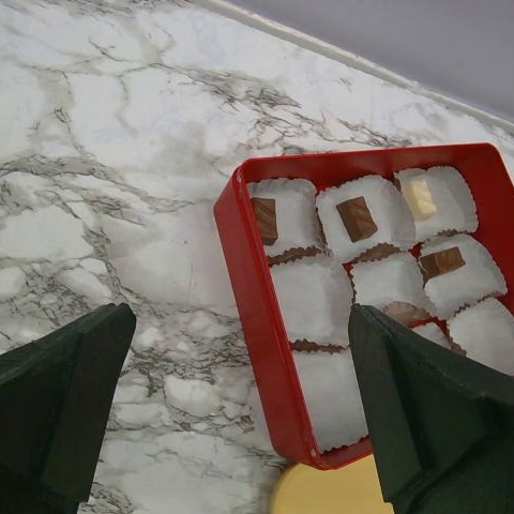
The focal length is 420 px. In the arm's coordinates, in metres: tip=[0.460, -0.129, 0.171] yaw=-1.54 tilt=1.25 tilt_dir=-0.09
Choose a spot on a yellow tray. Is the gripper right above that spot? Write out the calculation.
Yellow tray: pixel (349, 489)
Going straight down, the gripper lands at: (170, 363)
Error right in the image ≈ 0.132 m
Error up in the image ≈ -0.083 m
Image right, in the arm's axes = (cos(yaw), sin(yaw)) = (cos(-1.54), sin(-1.54)) = (0.031, -1.000)
Image up, in the arm's axes = (-sin(yaw), cos(yaw)) = (1.000, 0.031)
Move = error right × image right + error up × image up = 0.132 × (0.031, -1.000) + (-0.083) × (1.000, 0.031) = (-0.079, -0.135) m
New position = tip + move = (0.460, -0.129) + (-0.079, -0.135) = (0.381, -0.264) m
Distance to move = √((-0.079)² + (-0.135)²) = 0.156 m
Lined up (within 0.02 m)? 0.156 ≥ 0.02, so no
